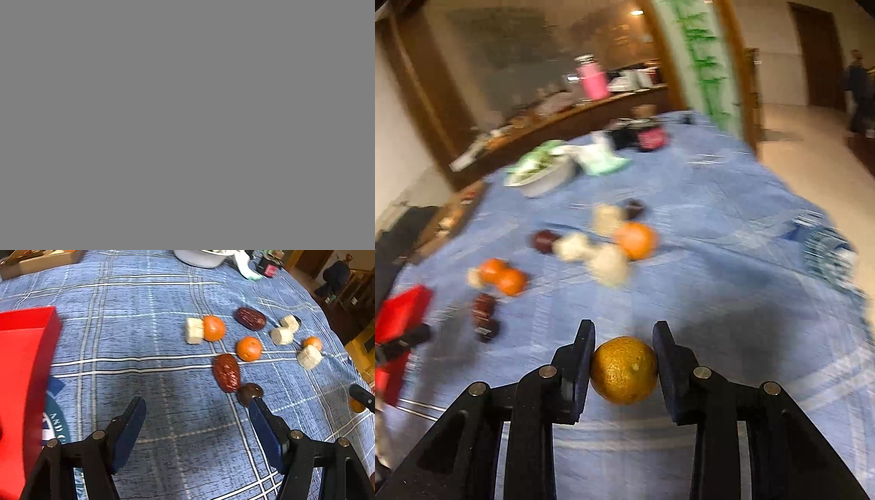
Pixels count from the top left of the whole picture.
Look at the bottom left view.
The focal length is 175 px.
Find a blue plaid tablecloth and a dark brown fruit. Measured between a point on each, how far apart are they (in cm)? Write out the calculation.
Blue plaid tablecloth: pixel (141, 332), depth ≈ 20.3 cm
Dark brown fruit: pixel (250, 393), depth ≈ 17.5 cm
Difference in the image plane ≈ 14.1 cm
Depth difference = 20.3 − 17.5 = 2.8 cm
Total distance = √(difference in the image plane² + depth difference²) = √(14.1² + 2.8²) = 14.4 cm
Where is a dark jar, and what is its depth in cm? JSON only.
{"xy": [267, 265], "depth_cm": 42.2}
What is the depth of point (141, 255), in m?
0.323
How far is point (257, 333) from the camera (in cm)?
26.8
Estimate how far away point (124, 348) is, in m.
0.184
